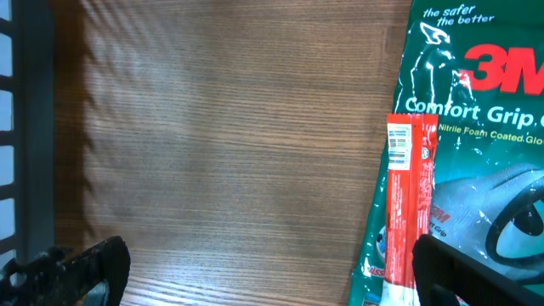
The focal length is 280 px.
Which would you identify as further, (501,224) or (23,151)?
(23,151)

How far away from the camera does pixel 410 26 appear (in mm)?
197

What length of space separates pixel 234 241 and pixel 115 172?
0.382 ft

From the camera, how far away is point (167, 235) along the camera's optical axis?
0.23 metres

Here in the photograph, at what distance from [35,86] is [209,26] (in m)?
0.14

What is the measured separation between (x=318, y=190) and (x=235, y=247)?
0.08 meters

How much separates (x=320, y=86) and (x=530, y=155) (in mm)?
141

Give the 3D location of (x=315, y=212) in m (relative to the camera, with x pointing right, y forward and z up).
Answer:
(0.034, 0.219, -0.047)

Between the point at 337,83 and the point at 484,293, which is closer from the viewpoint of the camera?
the point at 484,293

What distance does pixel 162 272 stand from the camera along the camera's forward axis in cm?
23.4

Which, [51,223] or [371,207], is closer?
[371,207]

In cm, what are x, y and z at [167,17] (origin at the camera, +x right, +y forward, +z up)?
(-8.5, 22.1, 11.0)

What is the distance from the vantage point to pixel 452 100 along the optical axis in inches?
7.29

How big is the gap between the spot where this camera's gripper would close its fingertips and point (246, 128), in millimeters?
137

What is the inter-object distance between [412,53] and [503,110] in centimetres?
6.8

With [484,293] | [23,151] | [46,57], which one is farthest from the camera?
[46,57]

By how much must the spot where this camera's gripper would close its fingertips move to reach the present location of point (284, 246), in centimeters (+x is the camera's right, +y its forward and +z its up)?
(1.0, 12.8, -4.1)

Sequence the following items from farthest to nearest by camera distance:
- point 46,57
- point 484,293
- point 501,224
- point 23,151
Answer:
point 46,57 → point 23,151 → point 501,224 → point 484,293

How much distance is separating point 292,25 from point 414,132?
0.394 ft

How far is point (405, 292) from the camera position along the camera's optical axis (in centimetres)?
19.5

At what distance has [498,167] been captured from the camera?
177mm

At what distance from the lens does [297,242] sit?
8.74 inches

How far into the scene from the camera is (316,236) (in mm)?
220

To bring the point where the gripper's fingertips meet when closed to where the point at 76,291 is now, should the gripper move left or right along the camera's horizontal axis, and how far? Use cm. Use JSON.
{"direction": "left", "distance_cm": 4.8}

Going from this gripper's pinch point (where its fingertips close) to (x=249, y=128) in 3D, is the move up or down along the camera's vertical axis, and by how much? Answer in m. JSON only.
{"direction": "up", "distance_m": 0.054}

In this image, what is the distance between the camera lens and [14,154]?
193mm

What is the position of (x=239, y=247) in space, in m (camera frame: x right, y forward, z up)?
(-0.028, 0.227, -0.077)
